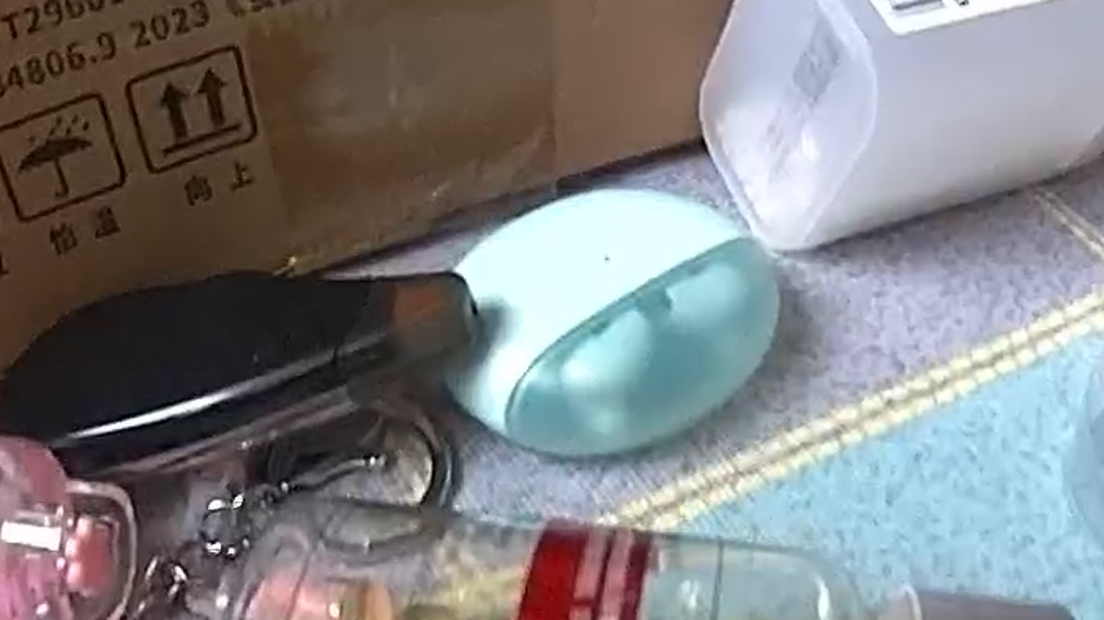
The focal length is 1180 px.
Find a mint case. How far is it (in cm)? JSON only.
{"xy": [623, 321], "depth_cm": 18.1}
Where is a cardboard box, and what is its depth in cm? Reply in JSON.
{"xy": [324, 84], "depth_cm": 18.8}
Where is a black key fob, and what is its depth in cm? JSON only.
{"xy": [197, 368], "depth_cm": 17.3}
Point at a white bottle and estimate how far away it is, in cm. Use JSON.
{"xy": [939, 68], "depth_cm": 18.0}
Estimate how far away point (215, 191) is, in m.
0.192
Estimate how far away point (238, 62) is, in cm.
17.7
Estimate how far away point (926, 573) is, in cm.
17.5
